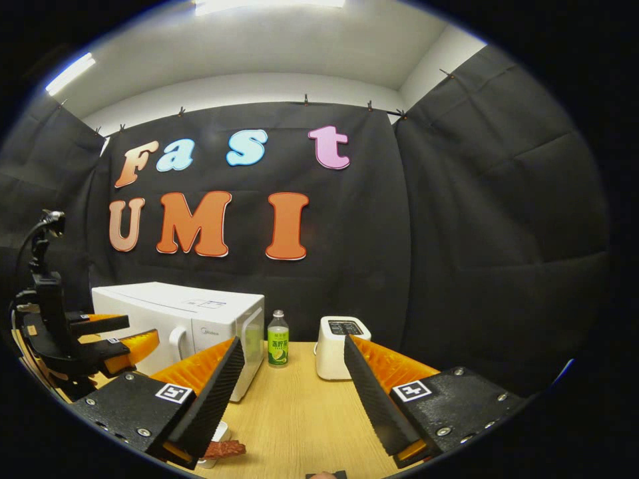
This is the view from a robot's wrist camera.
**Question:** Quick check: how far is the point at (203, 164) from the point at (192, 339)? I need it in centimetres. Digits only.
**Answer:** 84.8

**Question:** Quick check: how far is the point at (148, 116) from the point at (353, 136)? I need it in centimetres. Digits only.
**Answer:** 176.6

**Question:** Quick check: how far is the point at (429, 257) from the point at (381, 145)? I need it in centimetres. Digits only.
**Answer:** 63.9

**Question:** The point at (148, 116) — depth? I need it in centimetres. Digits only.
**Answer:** 105.0

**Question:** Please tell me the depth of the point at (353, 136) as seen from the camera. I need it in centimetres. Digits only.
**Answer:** 91.5

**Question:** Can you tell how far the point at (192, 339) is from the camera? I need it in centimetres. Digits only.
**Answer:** 29.4

